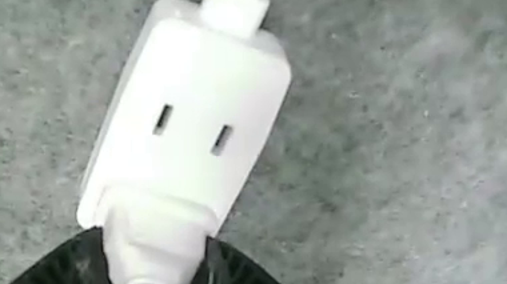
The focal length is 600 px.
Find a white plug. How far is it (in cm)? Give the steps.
Position in the image: (204, 82)
Endpoints: (96, 144), (235, 197)
Apparent size = √((235 − 96)² + (197 − 144)²) = 149 px
Actual size ≈ 3.0 cm
Depth = focal length × actual size / apparent size = 600 × 3.0 / 149 = 12.1 cm
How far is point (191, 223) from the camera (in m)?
0.122
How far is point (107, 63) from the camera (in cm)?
11.9
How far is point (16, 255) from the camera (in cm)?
14.2
